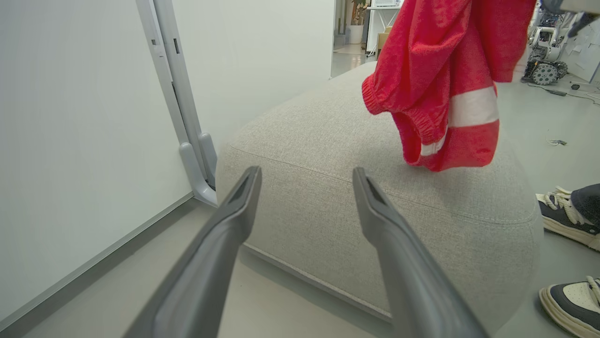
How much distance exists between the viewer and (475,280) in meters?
0.278

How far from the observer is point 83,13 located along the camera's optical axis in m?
0.390

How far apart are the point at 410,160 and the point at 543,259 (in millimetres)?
615

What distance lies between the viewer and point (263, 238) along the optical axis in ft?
1.465

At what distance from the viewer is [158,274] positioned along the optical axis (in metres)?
0.555

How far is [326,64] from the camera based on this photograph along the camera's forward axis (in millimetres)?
1312

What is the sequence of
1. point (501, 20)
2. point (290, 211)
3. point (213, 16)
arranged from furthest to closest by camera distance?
point (213, 16) → point (290, 211) → point (501, 20)

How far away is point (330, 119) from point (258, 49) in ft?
1.708

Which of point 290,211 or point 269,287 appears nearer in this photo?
point 290,211

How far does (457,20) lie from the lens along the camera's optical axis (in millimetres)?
198

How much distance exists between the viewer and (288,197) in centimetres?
37.5

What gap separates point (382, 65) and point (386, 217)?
0.688ft

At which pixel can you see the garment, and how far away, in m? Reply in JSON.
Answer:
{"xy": [440, 80], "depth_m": 0.232}

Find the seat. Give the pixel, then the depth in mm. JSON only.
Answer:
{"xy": [328, 197], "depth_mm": 344}

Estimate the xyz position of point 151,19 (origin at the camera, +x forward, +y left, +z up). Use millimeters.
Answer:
(500, 336, 322)

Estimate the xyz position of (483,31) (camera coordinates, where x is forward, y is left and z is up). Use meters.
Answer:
(0.205, -0.171, 0.121)

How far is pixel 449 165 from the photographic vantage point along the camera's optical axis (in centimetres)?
27.3

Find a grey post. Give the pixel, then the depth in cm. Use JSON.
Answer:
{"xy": [187, 136], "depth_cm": 66.7}

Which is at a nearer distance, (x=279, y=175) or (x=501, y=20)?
(x=501, y=20)

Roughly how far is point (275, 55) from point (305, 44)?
0.242 meters
